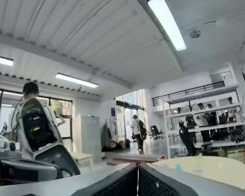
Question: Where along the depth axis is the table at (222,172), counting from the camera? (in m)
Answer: Looks like 0.548 m.

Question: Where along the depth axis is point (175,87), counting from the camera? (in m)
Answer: Looks like 7.417 m.

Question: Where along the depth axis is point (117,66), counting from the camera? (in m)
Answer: Looks like 2.981 m.

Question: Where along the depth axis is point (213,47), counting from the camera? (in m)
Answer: Looks like 2.071 m.

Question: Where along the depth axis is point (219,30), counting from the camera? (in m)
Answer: Looks like 1.587 m.

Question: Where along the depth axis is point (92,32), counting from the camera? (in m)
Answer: Looks like 1.867 m.

